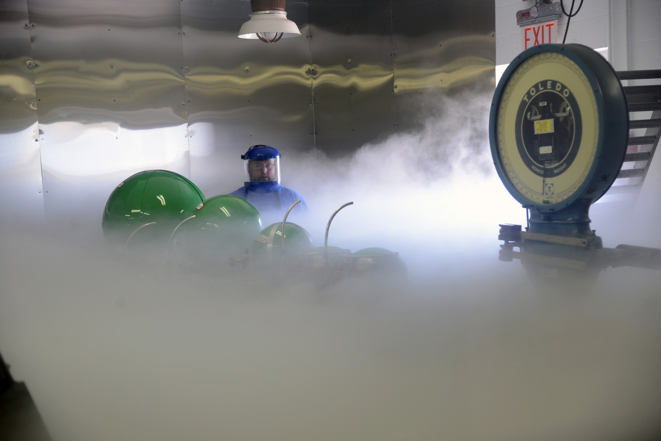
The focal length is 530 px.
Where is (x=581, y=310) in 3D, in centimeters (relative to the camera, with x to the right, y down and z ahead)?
(100, 36, 209)

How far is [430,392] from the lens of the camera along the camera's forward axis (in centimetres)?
155

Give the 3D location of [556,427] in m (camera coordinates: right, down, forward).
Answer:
(0.60, 0.55, 1.39)

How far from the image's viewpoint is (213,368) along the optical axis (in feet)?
5.85

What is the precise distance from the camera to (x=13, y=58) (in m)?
4.90

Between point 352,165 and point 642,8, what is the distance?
3060 mm

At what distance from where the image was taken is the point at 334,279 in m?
2.65

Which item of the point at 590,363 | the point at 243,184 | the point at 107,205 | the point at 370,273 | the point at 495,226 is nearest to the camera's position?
the point at 590,363

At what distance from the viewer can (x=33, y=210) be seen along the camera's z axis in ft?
16.6

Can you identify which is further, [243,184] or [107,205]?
[243,184]

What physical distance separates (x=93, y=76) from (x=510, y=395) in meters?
4.98

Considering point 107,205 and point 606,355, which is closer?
point 606,355

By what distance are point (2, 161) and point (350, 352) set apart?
4.58 meters

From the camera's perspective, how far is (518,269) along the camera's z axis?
275 cm

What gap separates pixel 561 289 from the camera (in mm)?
2256

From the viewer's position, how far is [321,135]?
5848mm

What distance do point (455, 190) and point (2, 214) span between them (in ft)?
14.6

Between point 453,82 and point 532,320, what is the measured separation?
382 centimetres

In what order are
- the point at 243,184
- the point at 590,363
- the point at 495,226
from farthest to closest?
1. the point at 243,184
2. the point at 495,226
3. the point at 590,363

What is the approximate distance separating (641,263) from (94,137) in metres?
4.82

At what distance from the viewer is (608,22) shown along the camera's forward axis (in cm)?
486

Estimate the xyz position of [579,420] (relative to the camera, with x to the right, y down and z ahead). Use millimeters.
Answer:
(672, 539, 1421)
